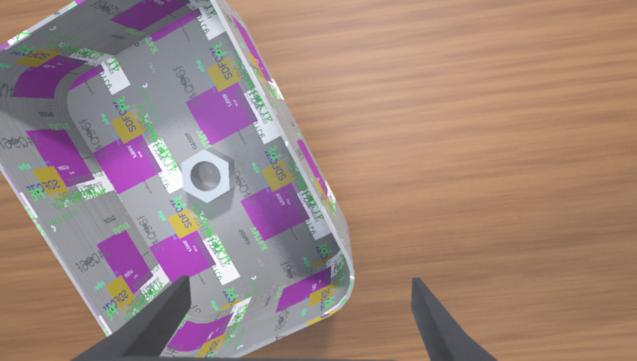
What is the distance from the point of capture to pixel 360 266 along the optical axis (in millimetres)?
297

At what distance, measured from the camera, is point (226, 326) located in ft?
0.884

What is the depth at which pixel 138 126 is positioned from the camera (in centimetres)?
28.2

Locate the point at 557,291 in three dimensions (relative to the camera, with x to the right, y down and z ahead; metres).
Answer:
(0.178, 0.083, 0.295)

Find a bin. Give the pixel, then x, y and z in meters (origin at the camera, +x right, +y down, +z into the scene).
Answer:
(119, 177), at (-0.145, -0.002, 0.289)

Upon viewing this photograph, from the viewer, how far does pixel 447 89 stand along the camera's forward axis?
0.896ft

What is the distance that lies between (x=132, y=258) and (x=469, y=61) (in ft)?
0.876

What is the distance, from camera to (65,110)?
279 mm

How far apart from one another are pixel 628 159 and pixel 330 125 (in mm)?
210

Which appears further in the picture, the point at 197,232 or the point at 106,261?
the point at 197,232

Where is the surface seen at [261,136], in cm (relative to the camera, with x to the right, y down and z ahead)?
(-4.0, -3.1, 28.0)

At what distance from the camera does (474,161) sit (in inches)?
11.06

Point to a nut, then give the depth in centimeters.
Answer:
(195, 181), 27.7 centimeters

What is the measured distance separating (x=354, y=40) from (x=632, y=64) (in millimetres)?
187

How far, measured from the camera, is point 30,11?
0.274 m

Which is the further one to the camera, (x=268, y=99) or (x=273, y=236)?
(x=273, y=236)

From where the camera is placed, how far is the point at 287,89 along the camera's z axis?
0.909 ft

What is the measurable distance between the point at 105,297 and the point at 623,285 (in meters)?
0.356
